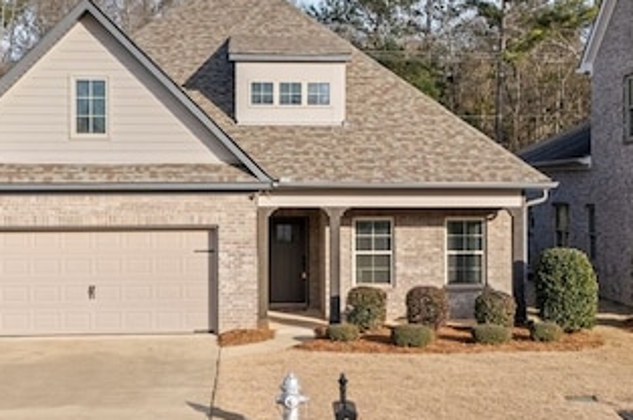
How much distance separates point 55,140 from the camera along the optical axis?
51.7ft

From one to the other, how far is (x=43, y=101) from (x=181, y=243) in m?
4.04

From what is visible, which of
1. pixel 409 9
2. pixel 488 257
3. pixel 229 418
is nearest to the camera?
pixel 229 418

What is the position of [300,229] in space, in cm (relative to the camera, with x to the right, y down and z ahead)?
(-42, 46, 1926)

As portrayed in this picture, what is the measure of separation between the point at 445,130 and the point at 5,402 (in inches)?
465

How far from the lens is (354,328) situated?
15.8 m

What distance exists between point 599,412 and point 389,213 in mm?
7651

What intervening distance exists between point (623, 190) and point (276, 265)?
30.1ft

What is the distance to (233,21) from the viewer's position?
20837mm

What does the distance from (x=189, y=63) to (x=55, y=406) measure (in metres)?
11.0

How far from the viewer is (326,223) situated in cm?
1810

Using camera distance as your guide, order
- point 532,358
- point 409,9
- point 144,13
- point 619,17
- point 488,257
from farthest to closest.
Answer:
point 144,13, point 409,9, point 619,17, point 488,257, point 532,358

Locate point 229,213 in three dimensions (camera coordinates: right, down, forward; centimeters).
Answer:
(-178, 6, 1606)

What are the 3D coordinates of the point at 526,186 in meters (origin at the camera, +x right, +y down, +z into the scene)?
(4.40, -0.51, 17.60)

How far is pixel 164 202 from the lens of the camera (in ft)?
52.1

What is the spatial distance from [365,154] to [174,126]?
437 cm

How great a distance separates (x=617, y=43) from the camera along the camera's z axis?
2204 cm

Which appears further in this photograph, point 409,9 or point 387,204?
point 409,9

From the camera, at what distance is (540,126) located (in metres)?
43.2

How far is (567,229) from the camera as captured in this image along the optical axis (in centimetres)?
2485

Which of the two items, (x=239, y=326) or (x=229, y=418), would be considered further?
(x=239, y=326)

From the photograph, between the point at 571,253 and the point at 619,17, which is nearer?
the point at 571,253

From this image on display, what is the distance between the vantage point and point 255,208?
16255 millimetres
